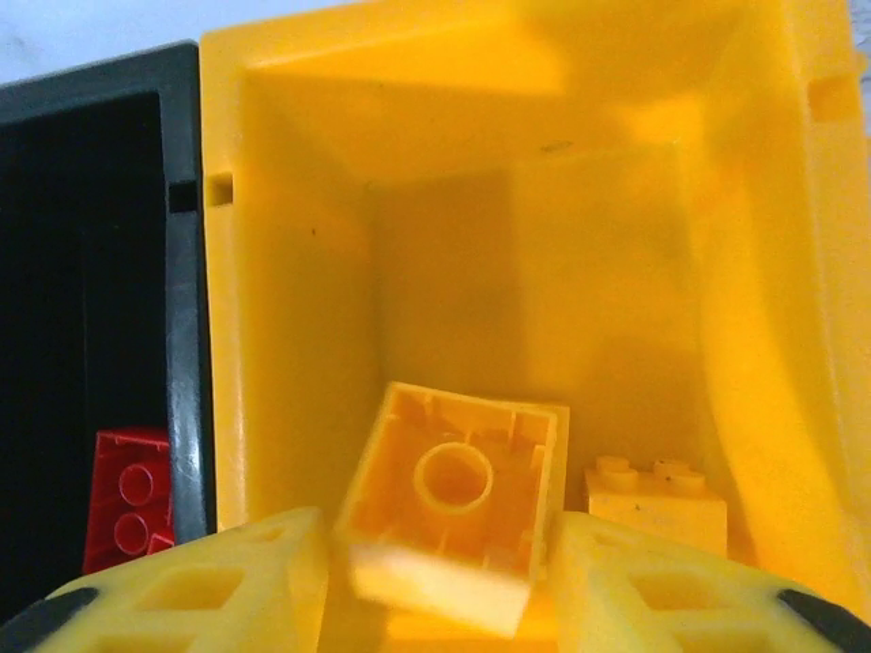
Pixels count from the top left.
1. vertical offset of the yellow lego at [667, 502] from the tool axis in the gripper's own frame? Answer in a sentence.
Move the gripper 2.0 cm down.
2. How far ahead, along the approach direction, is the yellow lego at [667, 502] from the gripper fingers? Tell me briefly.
About 3.1 cm along the axis.
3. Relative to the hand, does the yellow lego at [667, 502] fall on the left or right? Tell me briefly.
right
